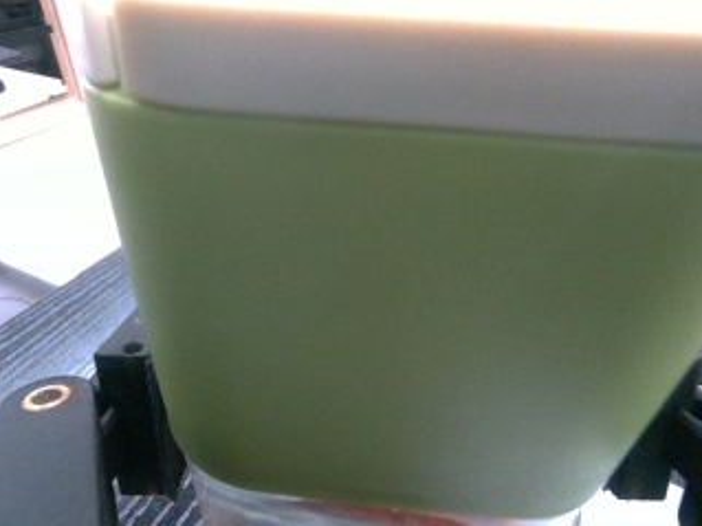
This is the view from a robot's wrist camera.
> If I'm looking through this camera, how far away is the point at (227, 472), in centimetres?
about 7.0 cm
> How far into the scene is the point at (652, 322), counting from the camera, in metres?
about 0.052 m
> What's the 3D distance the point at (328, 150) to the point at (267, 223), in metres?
about 0.010 m
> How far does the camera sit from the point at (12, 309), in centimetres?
about 136.9 cm
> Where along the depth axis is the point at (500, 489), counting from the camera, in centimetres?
about 6.9 cm
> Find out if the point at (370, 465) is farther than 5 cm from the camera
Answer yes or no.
yes
